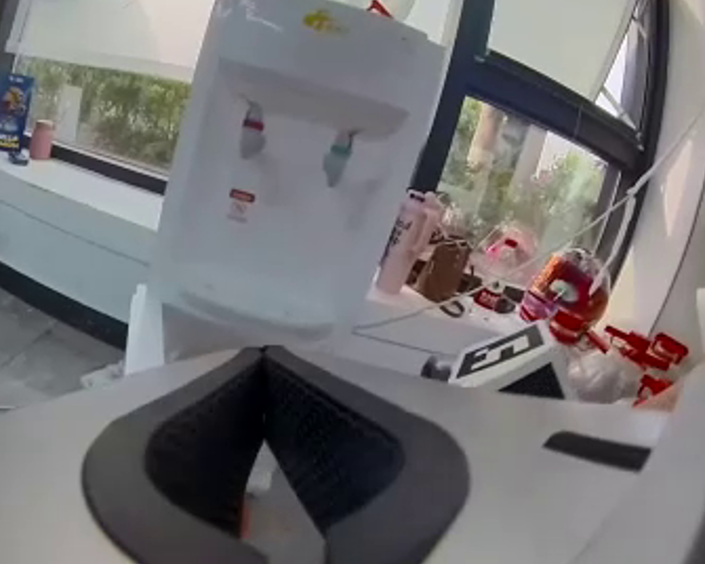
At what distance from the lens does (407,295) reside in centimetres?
88.8

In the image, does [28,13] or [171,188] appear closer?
[171,188]

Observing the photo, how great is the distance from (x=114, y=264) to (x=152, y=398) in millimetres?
770

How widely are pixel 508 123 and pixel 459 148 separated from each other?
218 millimetres

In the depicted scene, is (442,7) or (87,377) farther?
(442,7)

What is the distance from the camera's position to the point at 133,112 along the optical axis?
2.591 ft

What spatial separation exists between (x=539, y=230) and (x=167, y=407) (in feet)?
4.945

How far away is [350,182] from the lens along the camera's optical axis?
0.394 metres

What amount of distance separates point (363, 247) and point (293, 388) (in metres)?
0.341

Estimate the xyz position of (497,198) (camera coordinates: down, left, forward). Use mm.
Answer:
(-291, -563, 1195)

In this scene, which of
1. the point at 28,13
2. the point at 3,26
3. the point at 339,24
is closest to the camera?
the point at 339,24

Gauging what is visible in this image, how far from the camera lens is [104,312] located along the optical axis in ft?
2.261

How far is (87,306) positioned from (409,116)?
2.900 feet

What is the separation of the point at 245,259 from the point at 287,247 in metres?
0.062

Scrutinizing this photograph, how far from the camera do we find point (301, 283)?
0.442m

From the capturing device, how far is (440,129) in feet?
2.850

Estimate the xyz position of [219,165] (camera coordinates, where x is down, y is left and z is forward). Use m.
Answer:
(-0.144, 0.164, 0.355)

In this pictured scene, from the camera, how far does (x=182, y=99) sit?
2.635ft

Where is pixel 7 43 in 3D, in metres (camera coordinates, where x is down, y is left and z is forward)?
(-0.836, 1.259, 0.500)

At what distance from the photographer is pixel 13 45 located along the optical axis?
1.729 ft

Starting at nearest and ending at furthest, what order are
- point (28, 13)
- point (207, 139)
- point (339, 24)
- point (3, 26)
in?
1. point (339, 24)
2. point (207, 139)
3. point (3, 26)
4. point (28, 13)

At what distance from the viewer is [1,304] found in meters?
0.587
